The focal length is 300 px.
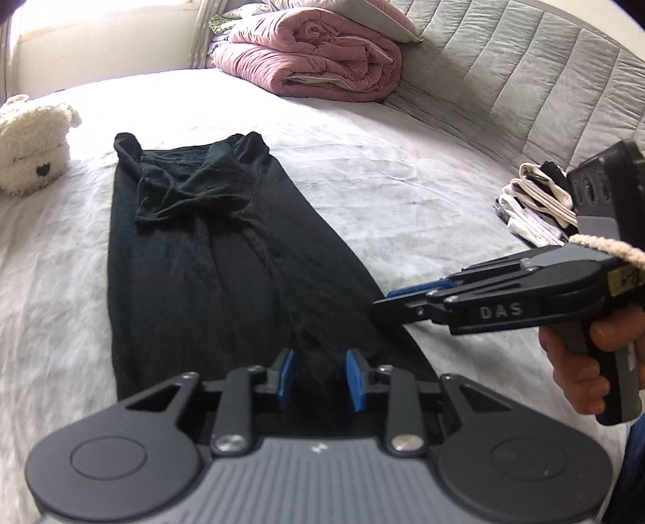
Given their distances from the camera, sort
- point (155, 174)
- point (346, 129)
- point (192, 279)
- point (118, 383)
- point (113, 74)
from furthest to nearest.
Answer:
1. point (113, 74)
2. point (346, 129)
3. point (155, 174)
4. point (192, 279)
5. point (118, 383)

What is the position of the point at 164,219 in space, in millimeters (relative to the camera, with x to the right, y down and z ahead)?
(-134, -57, 234)

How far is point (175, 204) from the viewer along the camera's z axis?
237 mm

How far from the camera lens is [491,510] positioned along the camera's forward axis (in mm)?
35

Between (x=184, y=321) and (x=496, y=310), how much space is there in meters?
0.17

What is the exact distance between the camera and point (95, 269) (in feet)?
0.61

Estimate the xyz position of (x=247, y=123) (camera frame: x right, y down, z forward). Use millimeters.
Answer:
(-129, -292, 485)

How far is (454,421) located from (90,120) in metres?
0.73

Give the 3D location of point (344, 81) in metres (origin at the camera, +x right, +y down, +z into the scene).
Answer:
(0.083, -0.651, 0.808)

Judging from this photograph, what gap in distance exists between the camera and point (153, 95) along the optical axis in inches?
23.49

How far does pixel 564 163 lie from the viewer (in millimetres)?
551

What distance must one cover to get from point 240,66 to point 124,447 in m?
1.13

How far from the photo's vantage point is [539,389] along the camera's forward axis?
0.20 metres

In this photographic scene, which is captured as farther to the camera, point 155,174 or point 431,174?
point 431,174

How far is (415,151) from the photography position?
0.57 meters

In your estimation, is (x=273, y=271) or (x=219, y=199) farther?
(x=219, y=199)

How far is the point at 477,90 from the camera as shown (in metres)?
0.70

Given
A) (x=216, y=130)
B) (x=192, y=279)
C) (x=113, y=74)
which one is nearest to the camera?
(x=192, y=279)

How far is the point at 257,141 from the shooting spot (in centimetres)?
36.0

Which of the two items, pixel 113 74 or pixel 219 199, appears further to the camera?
pixel 113 74

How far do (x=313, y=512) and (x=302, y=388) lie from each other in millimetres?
123

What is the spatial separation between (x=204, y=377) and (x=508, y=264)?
206 mm

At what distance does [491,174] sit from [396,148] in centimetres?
26.6
